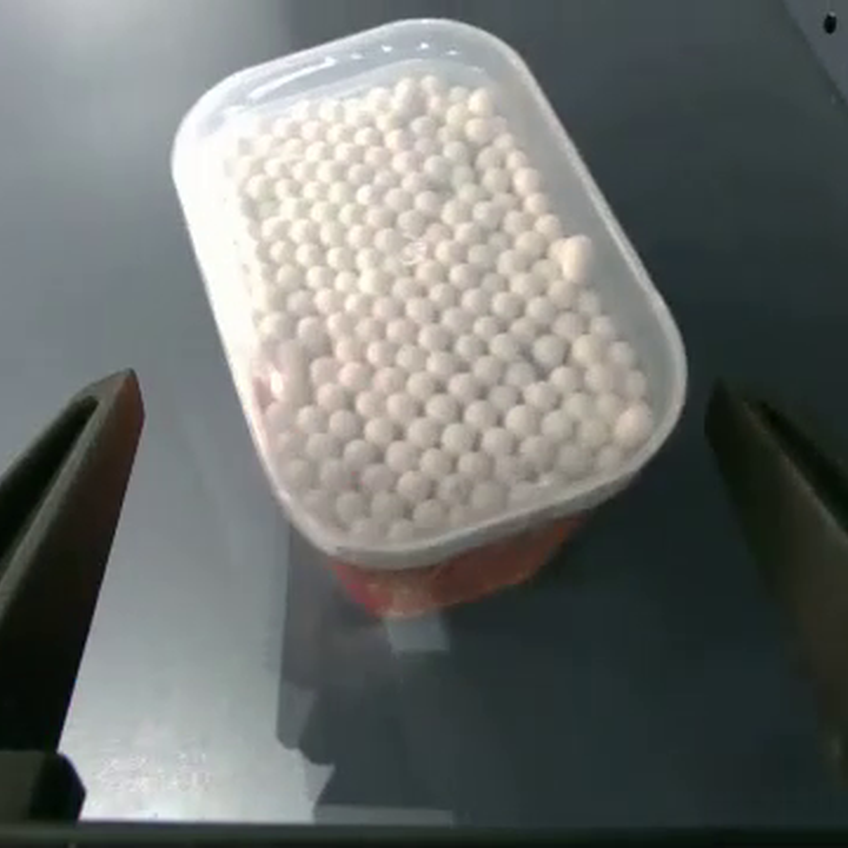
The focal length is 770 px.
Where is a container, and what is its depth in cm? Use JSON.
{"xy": [446, 321], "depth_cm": 12.0}
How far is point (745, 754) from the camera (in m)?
0.164
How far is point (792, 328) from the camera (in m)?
0.200
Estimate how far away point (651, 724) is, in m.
0.167
